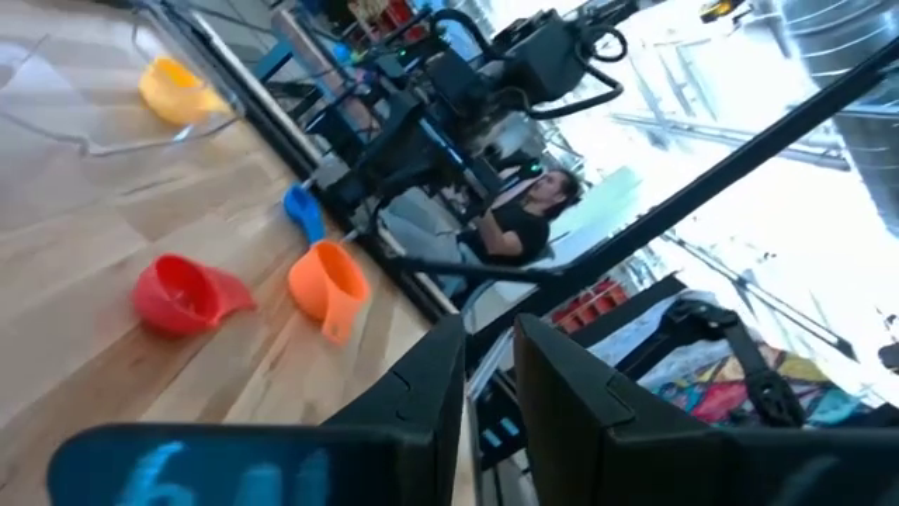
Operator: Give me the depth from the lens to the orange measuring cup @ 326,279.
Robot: Estimated at 481 mm.
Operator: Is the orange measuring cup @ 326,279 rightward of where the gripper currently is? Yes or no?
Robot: no
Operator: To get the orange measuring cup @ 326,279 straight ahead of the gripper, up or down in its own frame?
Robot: The gripper should go down.
